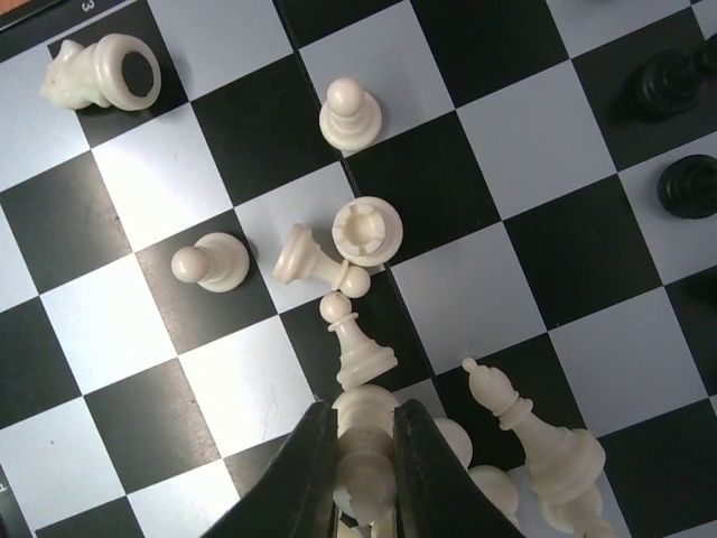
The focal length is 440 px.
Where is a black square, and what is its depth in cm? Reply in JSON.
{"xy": [424, 170], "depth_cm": 11.6}
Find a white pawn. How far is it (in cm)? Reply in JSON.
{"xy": [350, 117], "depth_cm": 10.3}
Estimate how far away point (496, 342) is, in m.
0.116
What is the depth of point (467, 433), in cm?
11.8
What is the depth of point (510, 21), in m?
0.112
